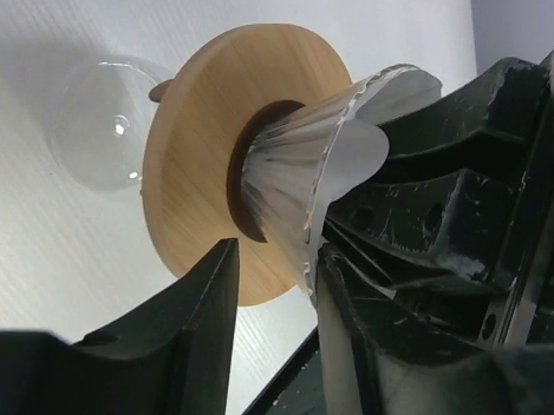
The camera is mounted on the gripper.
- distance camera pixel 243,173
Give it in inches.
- 7.1 inches.
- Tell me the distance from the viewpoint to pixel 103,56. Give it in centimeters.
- 27.2 centimeters.
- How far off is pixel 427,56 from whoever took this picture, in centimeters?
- 52.2 centimeters.
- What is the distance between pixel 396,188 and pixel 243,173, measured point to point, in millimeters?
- 71 millimeters.
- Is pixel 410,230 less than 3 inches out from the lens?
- Nope.
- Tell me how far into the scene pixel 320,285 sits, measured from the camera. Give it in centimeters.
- 11.5 centimeters.
